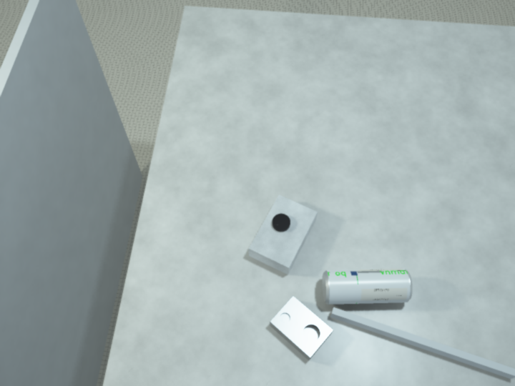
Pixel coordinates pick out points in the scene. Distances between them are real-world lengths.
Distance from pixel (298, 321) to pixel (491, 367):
293 millimetres
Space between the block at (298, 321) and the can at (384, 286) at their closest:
26 millimetres
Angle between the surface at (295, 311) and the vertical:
90°
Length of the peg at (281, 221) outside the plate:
8 millimetres
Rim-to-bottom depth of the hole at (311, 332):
13 millimetres
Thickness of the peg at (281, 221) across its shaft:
31 millimetres
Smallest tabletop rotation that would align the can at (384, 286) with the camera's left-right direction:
1°
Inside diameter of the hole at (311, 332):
27 millimetres
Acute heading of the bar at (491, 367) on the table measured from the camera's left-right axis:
19°
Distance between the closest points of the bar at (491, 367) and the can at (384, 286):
5 millimetres
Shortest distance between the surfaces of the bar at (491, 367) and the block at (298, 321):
19 millimetres
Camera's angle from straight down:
28°
